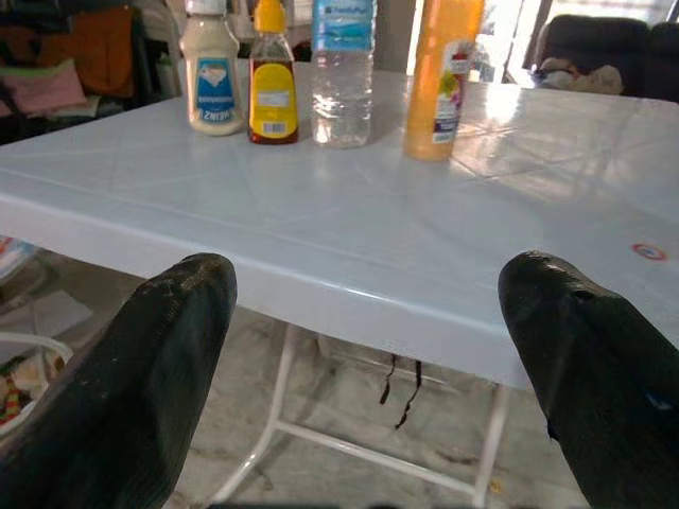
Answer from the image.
The picture puts the point at (239, 452) at a depth of 92.9 cm.
Relative to the camera, the point at (233, 74) sits at a depth of 45.0 cm.
The point at (105, 337) appears at a camera distance of 6.3 cm.
